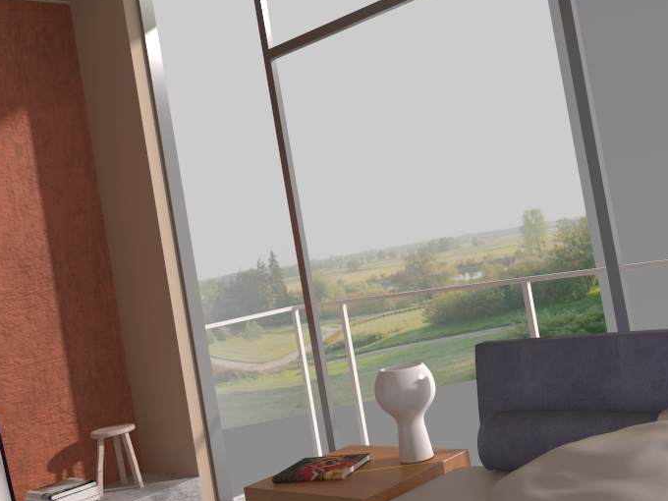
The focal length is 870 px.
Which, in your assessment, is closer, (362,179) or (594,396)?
(594,396)

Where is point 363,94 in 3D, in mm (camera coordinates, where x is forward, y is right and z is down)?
(22132, 767, -3982)

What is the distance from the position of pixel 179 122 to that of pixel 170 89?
32.9 inches

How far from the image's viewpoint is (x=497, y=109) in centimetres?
2236

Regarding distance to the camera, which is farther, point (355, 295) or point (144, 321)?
point (355, 295)

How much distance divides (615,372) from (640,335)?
0.14 m

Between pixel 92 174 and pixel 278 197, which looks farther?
pixel 278 197

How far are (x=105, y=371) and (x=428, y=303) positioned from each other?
17275 millimetres

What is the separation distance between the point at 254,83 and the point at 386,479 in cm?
1973

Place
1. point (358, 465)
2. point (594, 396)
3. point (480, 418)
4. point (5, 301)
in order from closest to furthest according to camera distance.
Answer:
point (594, 396), point (480, 418), point (358, 465), point (5, 301)

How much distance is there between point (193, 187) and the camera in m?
21.8

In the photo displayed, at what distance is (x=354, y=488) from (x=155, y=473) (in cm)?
262

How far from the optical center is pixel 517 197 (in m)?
22.3

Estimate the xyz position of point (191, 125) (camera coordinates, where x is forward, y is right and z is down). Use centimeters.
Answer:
(2184, -354, -312)

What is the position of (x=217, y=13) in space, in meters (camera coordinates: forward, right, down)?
(21.94, -2.92, -5.97)

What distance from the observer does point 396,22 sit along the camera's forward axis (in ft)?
73.0

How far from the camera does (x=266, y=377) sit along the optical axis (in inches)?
860

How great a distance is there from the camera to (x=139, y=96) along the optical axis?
16.3ft

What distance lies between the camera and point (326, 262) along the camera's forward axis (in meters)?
22.0

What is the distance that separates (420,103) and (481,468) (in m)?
19.9

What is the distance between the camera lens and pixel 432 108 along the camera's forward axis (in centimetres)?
2224

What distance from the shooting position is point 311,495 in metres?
3.00

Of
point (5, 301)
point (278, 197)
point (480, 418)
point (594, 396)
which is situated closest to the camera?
point (594, 396)
